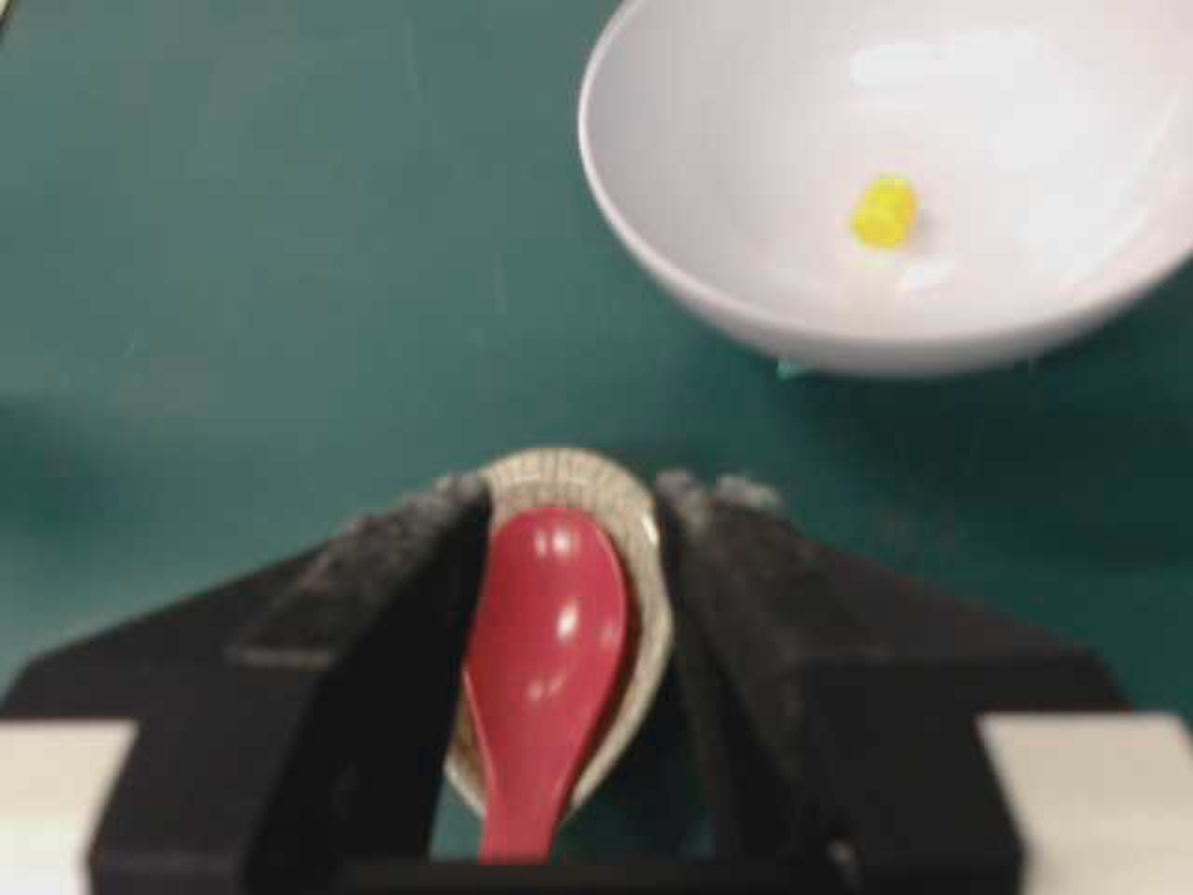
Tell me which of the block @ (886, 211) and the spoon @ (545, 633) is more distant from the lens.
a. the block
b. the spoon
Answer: a. the block
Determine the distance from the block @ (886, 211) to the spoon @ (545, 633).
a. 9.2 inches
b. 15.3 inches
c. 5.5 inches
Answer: c. 5.5 inches
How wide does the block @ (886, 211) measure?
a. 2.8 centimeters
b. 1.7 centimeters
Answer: b. 1.7 centimeters
